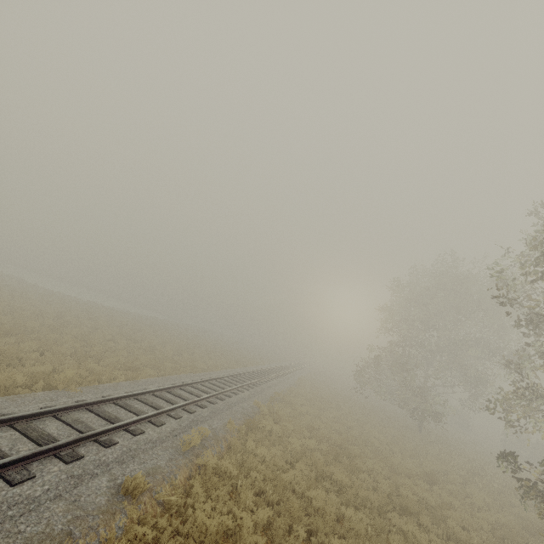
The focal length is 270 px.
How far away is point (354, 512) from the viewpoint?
877 cm

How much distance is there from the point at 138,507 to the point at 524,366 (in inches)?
648

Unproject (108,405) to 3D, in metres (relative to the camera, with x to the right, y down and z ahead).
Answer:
(-5.59, 4.55, 9.30)

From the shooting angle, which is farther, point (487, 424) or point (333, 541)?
point (487, 424)

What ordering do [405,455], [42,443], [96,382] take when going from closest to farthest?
[42,443]
[96,382]
[405,455]

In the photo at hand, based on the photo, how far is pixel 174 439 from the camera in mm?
8867

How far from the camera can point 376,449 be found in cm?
1653

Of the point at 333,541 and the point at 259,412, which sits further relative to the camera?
the point at 259,412

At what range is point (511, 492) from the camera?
1598 cm

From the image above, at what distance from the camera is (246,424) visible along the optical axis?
1248 cm

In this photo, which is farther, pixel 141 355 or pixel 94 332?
pixel 94 332

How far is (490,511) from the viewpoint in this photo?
1271cm

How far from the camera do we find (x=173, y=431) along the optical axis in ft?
30.1

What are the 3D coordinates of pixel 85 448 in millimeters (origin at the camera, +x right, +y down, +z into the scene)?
(-4560, 4311, 6648)

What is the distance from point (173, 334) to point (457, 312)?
3071 cm

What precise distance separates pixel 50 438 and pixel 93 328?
59.2ft

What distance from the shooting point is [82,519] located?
4941 mm

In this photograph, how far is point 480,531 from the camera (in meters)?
10.2

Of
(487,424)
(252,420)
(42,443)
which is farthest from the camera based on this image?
(487,424)

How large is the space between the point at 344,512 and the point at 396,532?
159 centimetres

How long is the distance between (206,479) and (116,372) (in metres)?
8.16

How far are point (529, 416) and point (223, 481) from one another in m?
13.2
